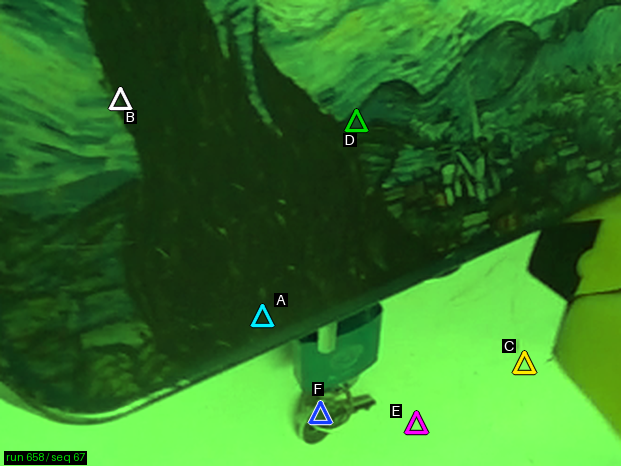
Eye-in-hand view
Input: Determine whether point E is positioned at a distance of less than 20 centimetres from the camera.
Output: No.
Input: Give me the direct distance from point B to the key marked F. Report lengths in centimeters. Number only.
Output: 13.4
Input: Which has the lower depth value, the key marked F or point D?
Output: point D
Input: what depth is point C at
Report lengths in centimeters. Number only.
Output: 28.3
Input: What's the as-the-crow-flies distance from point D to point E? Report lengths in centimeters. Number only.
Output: 14.2
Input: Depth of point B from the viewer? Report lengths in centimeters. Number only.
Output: 10.7
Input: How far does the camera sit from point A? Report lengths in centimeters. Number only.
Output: 12.3
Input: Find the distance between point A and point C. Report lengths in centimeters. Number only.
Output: 18.9
